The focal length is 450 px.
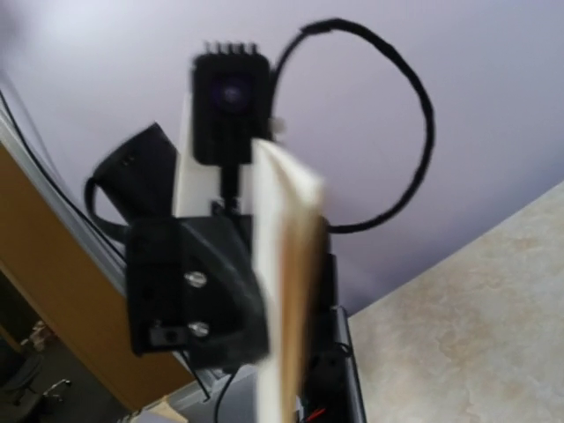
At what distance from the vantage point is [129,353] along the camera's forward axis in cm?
154.4

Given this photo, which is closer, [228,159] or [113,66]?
[228,159]

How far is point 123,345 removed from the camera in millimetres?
1535

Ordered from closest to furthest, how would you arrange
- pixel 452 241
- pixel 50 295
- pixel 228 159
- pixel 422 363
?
pixel 228 159 < pixel 422 363 < pixel 452 241 < pixel 50 295

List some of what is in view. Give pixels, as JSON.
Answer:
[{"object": "sheet", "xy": [282, 292]}]

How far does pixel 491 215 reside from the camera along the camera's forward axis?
734mm

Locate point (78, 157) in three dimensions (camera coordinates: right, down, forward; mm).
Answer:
(-344, -94, 736)

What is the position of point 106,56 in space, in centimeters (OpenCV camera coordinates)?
(-28.0, -25.3, 68.6)

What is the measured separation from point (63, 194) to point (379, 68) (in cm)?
56.9

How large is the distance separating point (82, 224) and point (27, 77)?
0.900ft

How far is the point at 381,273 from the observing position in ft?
2.541

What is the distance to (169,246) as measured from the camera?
0.196 m

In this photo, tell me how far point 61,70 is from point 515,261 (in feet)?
2.530

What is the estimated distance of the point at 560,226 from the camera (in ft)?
1.900

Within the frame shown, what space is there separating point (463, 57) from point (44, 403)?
3177mm

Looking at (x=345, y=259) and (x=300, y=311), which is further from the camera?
(x=345, y=259)

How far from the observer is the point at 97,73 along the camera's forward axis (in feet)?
2.279

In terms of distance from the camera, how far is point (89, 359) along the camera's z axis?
5.072ft
